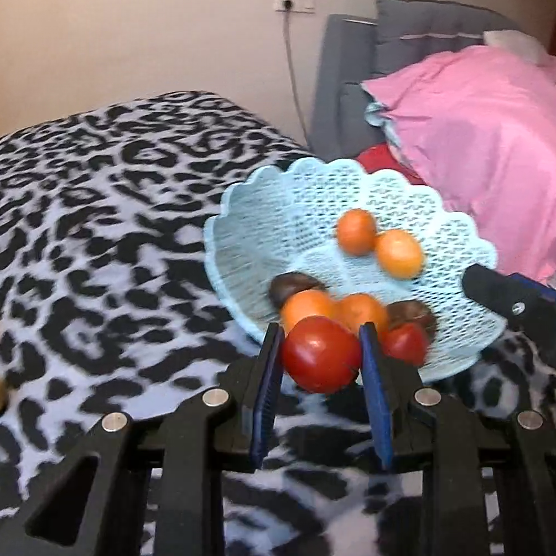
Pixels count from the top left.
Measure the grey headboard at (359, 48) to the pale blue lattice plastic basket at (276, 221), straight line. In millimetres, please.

It's about 1291 mm.

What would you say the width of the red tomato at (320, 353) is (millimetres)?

I'd put it at 28 mm.

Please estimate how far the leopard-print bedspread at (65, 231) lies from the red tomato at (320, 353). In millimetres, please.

The distance is about 274 mm.

